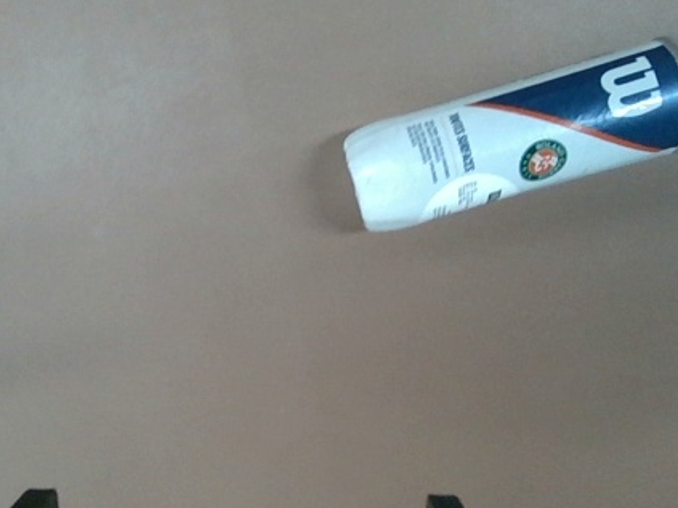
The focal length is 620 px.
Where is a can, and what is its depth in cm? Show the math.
Location: (624, 108)
Edges: (512, 84), (542, 187)
Apparent size = sqrt((542 - 512)^2 + (187 - 84)^2) = 107 px
Real size: about 6.9 cm
Depth = focal length * real size / apparent size = 620 * 6.9 / 107 = 40.0 cm
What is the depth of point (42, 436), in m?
0.555
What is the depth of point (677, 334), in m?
0.491
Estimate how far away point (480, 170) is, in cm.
39.2
